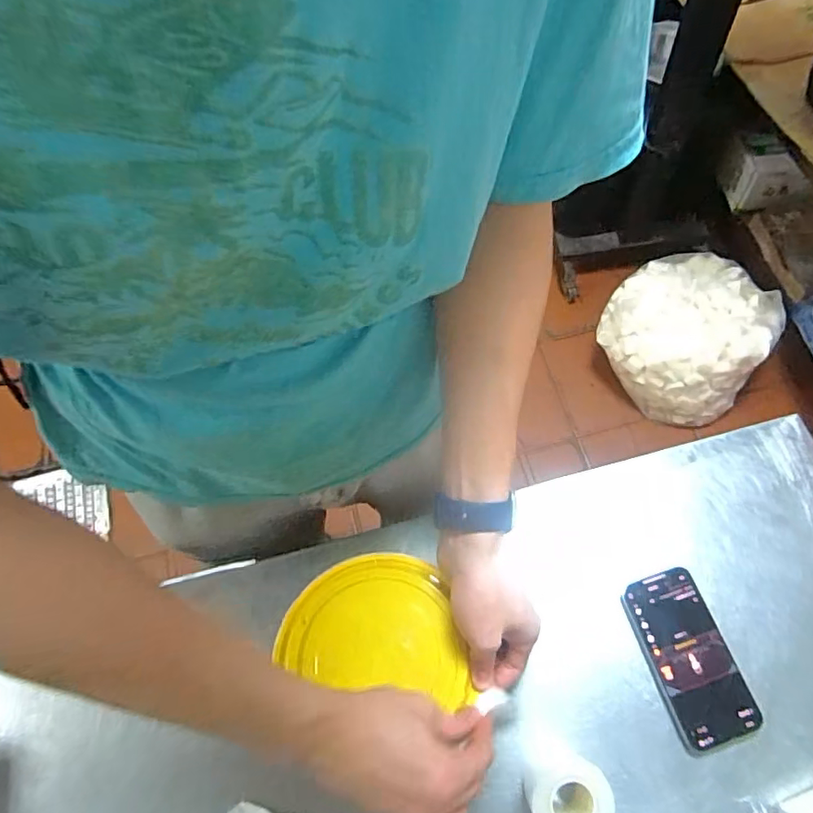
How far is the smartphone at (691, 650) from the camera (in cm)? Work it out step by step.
Edges: (646, 577), (730, 744)
Actual size parallel to the image plane ≈ 16.4 cm
Apparent size = √((730 - 646)² + (744 - 577)²) = 187 px
Focal length ≈ 550 px
Distance = focal length × actual size / apparent size = 550 × 16.4 / 187 = 48.2 cm
